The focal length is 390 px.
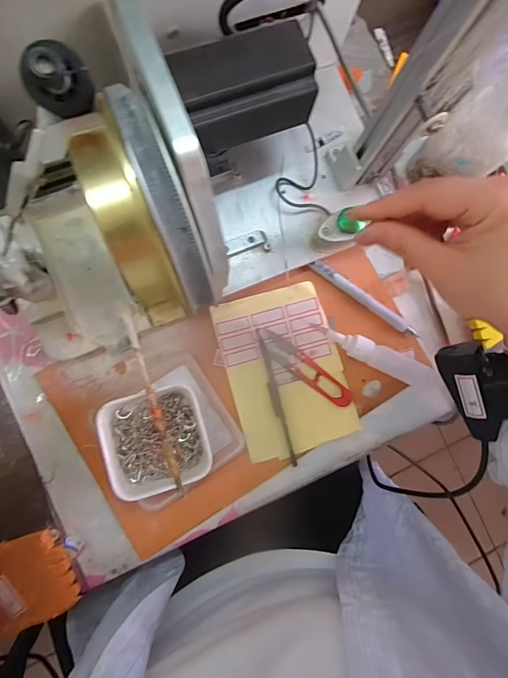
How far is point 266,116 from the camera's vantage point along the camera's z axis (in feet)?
0.988

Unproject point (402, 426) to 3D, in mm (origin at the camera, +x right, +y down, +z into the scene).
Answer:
(146, 85, 379)

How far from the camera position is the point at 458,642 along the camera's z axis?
235mm

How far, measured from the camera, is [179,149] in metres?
0.163

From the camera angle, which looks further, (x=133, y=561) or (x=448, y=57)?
(x=133, y=561)

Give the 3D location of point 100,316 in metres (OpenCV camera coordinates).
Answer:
(-0.131, -0.020, 0.334)

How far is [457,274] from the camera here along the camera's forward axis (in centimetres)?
23.4

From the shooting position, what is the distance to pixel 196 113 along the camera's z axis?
0.257 meters

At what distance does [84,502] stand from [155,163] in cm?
30.2

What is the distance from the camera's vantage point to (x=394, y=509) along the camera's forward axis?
39.2cm

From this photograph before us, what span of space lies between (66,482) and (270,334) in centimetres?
22.4

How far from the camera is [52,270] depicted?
1.044ft

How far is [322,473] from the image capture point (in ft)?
1.211

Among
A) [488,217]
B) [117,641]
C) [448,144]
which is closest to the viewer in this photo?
[488,217]

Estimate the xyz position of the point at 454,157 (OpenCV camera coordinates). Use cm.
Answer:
(17.7, -16.1, 33.6)

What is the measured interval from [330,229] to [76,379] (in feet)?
0.863

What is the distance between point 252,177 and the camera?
1.193ft

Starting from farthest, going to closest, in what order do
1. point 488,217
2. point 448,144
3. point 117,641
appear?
1. point 448,144
2. point 117,641
3. point 488,217

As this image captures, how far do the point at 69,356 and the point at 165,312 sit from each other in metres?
0.155

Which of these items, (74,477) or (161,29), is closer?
(161,29)

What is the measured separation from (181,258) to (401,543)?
344mm

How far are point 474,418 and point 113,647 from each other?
293 mm
